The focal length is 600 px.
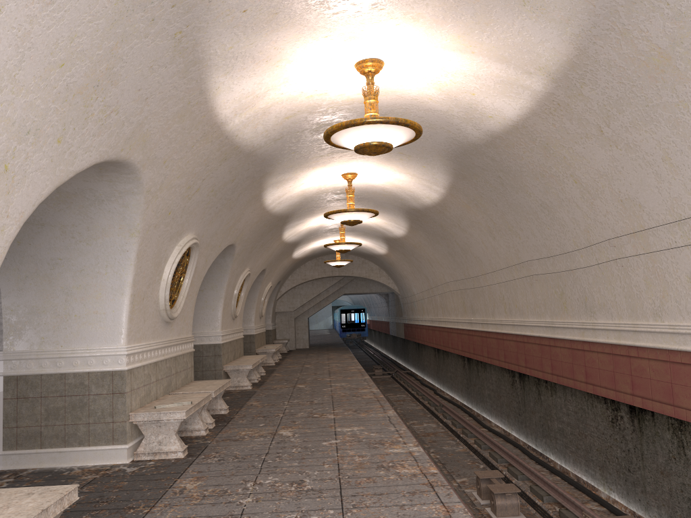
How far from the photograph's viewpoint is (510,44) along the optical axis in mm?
5315

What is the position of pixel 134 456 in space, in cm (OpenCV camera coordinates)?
(-226, 212, 642)

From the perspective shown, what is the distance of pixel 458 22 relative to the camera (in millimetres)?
5199

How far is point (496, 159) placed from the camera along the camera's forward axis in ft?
26.0

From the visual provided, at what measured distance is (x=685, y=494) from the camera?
236 inches

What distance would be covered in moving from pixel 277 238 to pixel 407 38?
9670 millimetres

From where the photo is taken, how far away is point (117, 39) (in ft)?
12.5

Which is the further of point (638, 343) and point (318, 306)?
point (318, 306)

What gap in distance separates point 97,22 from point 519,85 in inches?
158

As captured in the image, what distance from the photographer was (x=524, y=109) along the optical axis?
20.7 feet

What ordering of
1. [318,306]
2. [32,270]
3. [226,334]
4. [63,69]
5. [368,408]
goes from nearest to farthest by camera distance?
1. [63,69]
2. [32,270]
3. [368,408]
4. [226,334]
5. [318,306]

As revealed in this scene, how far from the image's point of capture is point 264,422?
8398mm

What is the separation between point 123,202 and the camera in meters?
5.91

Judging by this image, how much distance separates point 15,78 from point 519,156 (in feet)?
18.8

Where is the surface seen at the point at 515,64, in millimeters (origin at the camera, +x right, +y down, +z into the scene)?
(1594, -1821, 5597)

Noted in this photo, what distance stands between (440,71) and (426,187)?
4664 mm

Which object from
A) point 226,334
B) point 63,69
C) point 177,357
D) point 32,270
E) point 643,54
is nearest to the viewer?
point 63,69

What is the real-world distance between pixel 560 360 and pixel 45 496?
286 inches

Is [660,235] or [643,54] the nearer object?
[643,54]

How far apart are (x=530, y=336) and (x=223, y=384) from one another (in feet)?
16.7

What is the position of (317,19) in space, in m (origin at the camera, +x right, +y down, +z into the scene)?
(-0.24, -2.02, 5.04)

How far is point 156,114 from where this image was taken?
500 cm

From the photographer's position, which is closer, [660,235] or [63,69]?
[63,69]
